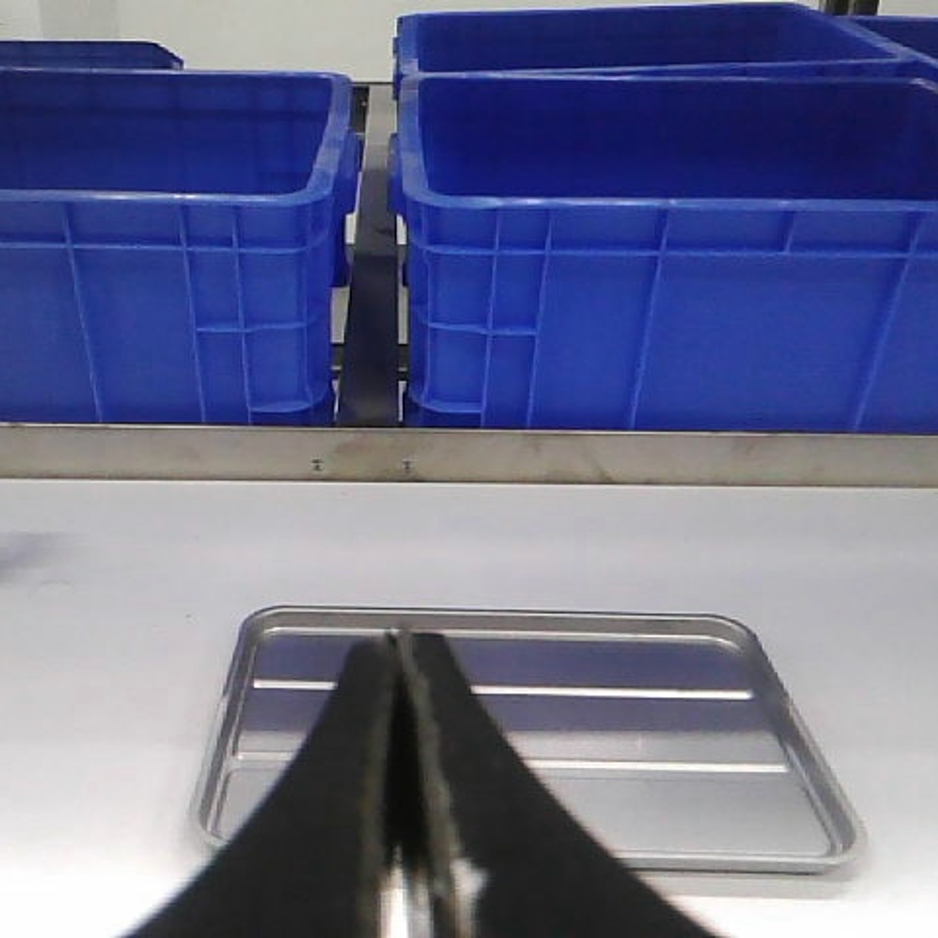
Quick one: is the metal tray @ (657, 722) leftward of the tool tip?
nope
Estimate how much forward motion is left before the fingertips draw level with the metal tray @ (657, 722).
9.4 in
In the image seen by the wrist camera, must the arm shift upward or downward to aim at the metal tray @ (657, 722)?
down
